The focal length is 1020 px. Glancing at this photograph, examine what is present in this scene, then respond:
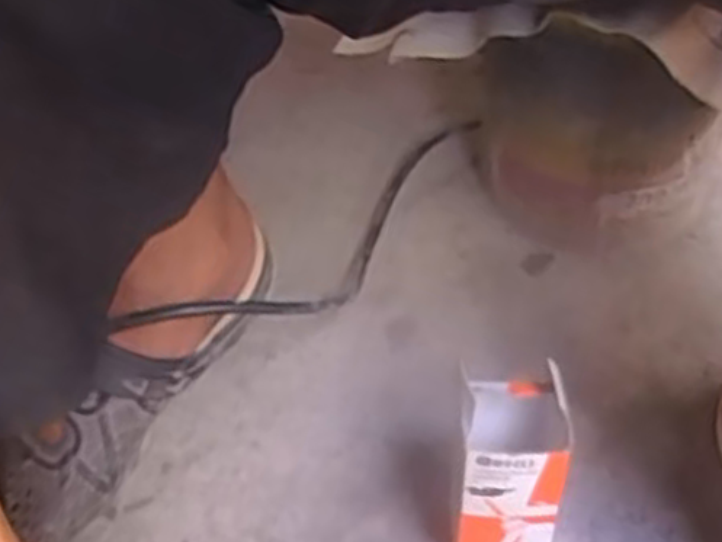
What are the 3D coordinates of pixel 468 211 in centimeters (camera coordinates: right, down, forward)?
(7.5, -4.2, 71.1)

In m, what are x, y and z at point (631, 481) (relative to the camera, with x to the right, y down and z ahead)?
(0.149, 0.116, 0.565)

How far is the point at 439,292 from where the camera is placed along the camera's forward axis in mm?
662

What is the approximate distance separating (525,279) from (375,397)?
13.6cm

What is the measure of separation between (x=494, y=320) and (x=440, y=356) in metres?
0.047

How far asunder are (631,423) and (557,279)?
0.117 metres

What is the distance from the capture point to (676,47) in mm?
511

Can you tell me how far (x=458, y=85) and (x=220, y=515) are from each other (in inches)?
14.79

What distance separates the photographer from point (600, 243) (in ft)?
2.246

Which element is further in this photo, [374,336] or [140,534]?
[374,336]

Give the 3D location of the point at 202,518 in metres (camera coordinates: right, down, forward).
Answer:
(-0.086, 0.134, 0.564)

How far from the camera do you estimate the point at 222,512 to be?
56.6 cm

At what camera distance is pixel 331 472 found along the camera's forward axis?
22.70 inches

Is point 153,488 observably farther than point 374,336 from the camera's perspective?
No

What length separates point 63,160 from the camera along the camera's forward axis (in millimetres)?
327

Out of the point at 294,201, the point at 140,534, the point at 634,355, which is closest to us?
the point at 140,534

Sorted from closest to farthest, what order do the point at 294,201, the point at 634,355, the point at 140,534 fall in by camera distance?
the point at 140,534 → the point at 634,355 → the point at 294,201

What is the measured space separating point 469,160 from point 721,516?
0.307 meters

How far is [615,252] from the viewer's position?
68.3 cm

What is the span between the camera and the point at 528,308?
0.655m

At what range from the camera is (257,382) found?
620 millimetres

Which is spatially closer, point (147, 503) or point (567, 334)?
point (147, 503)

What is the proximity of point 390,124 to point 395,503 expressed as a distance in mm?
316
